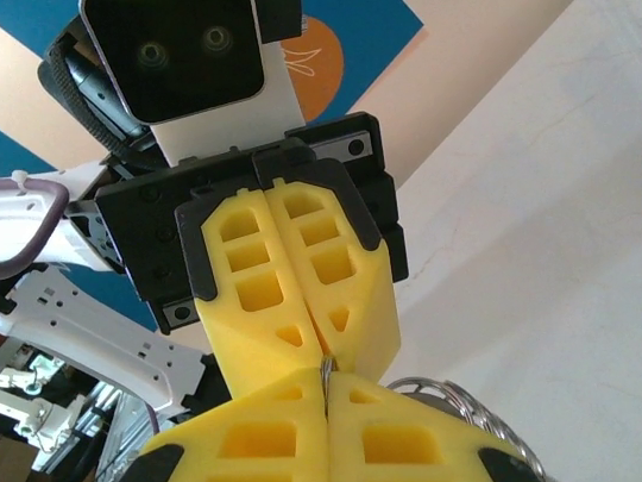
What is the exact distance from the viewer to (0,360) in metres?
0.907

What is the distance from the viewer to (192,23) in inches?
4.89

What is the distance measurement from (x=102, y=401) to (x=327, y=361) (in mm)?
1331

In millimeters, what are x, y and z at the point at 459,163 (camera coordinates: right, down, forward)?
(195, -109, 652)

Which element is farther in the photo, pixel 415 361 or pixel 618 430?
pixel 415 361

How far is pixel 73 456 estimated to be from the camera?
50.52 inches

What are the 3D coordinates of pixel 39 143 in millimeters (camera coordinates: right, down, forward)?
(-414, -144, 681)

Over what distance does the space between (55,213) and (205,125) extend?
0.172m

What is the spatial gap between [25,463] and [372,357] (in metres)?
3.134

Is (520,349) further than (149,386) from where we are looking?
No

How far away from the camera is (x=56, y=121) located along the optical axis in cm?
67.4

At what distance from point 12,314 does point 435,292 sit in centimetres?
41.8

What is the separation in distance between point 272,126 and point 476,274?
0.382m

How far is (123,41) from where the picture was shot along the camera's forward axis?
0.401 ft

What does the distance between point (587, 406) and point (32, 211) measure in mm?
398

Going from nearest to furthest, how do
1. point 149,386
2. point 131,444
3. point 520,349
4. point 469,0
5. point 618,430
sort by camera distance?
point 618,430
point 520,349
point 149,386
point 469,0
point 131,444

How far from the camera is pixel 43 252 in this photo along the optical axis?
12.48 inches

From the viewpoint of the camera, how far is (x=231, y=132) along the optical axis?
16.3cm

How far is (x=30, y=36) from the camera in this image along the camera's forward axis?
2.053 feet

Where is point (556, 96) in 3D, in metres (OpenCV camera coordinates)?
(0.294, -0.179, 0.570)

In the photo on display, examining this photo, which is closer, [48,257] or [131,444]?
[48,257]

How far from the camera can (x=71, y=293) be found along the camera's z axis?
0.451 m

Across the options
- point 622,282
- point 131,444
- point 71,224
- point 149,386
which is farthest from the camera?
point 131,444
